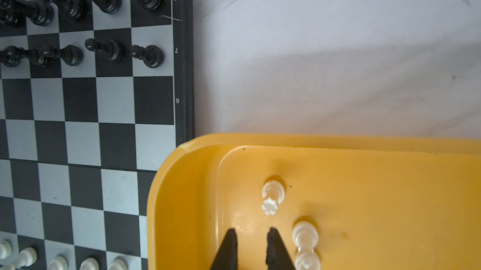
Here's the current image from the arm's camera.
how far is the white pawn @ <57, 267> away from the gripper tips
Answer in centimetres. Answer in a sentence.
The straight-line distance between the gripper tips and the white pawn @ <57, 267> is 21.7 centimetres.
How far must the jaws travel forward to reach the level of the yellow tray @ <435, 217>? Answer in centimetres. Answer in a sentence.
The axial distance from the jaws to the yellow tray @ <435, 217> is 4.0 centimetres.
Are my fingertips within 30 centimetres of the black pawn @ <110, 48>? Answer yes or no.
Yes
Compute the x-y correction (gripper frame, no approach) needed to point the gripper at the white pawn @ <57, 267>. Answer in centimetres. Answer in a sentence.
To center the white pawn @ <57, 267> on the tool axis, the gripper moves 17.6 centimetres left and 11.3 centimetres down.
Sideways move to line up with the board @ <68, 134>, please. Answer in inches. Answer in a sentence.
I need to move sideways to line up with the board @ <68, 134>, and the move is 6.3 inches left.
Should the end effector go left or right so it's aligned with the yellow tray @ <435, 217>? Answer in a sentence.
For alignment with the yellow tray @ <435, 217>, the direction of travel is right.
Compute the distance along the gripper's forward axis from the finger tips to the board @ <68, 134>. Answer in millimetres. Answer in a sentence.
Counting only the direction the gripper points, the board @ <68, 134> is ahead of the jaw tips by 102 millimetres.
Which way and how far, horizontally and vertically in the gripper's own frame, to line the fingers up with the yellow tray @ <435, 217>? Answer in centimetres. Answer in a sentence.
In the gripper frame, pointing the fingers straight at the yellow tray @ <435, 217> calls for a shift of 13.1 centimetres right and 3.5 centimetres down.
